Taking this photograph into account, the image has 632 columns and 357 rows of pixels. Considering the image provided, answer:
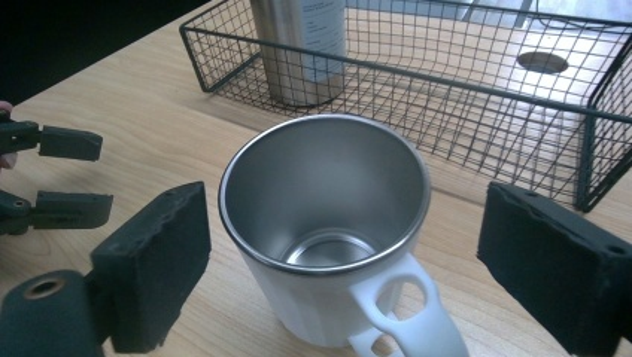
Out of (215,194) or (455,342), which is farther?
(215,194)

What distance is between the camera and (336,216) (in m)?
0.213

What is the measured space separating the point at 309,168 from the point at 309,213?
0.116 feet

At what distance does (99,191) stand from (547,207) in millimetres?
328

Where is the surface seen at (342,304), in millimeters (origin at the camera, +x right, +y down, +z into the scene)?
(10, 49, 125)

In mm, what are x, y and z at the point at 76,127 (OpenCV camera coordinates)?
(-268, -57, 361)

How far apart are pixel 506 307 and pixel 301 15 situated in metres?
0.259

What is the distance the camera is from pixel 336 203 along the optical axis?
0.674 ft

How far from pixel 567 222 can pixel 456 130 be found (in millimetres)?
249

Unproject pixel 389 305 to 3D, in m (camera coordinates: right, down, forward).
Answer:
(0.034, 0.058, 0.147)

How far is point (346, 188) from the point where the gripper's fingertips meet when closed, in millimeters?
84

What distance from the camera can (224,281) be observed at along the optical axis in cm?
21.8

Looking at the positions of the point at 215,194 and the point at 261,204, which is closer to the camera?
the point at 261,204

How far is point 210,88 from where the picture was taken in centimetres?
37.0

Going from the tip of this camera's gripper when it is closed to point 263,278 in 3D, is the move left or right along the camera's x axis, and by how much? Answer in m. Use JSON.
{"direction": "left", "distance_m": 0.030}

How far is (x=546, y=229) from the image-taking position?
6.7cm

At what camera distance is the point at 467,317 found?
18.7cm

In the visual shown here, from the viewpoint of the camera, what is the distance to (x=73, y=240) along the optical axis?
25.4cm

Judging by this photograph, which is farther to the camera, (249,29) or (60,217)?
(249,29)

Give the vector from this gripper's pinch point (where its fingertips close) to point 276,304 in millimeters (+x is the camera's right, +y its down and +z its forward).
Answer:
(-27, 52, 36)

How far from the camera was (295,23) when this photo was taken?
275mm

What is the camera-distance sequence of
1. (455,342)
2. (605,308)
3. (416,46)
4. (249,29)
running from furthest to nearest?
(249,29), (416,46), (455,342), (605,308)

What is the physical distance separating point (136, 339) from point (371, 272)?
7.4cm

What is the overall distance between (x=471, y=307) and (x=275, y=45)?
23.5cm

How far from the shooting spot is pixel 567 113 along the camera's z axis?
0.298 meters

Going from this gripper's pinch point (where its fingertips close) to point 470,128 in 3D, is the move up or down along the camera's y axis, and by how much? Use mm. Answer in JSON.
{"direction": "up", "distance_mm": 52}

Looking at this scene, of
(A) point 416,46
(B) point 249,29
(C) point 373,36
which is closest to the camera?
(A) point 416,46
